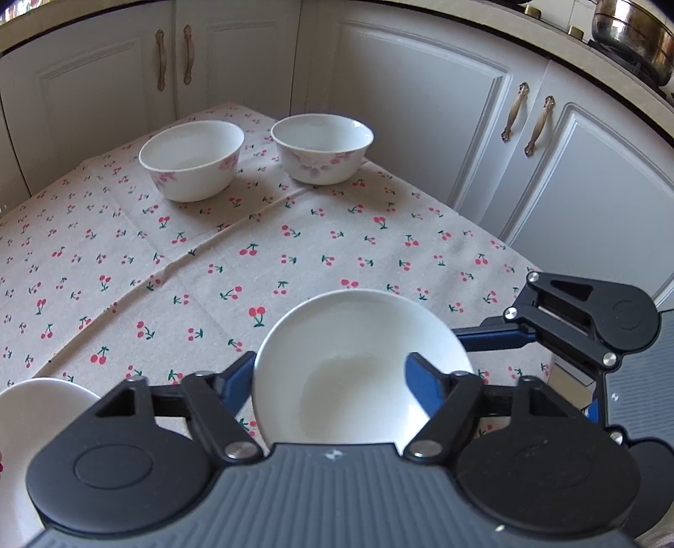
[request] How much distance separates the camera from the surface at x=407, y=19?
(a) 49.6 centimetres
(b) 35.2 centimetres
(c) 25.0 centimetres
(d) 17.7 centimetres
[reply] a
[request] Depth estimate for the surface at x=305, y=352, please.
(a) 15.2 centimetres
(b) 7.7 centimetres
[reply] a
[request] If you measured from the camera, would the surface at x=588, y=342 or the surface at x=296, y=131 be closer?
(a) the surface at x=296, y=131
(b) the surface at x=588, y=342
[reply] b
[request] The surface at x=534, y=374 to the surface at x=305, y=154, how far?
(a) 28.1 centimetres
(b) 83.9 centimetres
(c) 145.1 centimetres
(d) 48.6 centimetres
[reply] a
